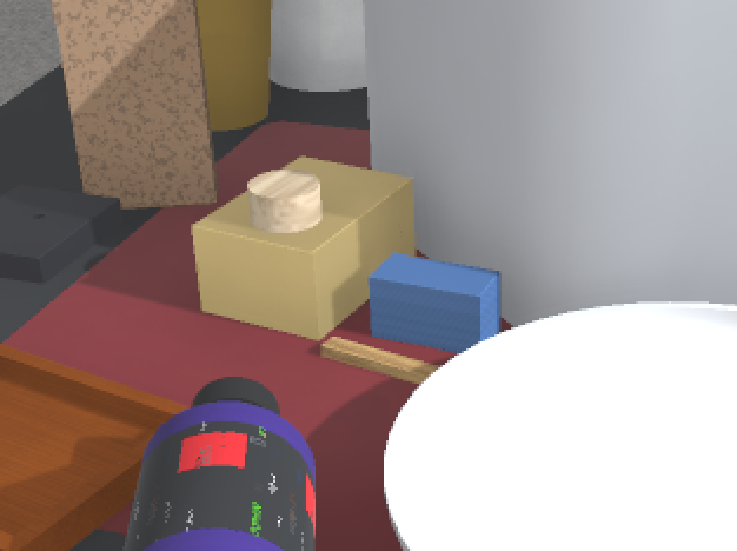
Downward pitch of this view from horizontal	27 degrees
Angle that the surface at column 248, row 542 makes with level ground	25 degrees
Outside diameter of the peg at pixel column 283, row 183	0.029 m
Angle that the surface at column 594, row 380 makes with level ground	23 degrees
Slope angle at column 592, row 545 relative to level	0 degrees
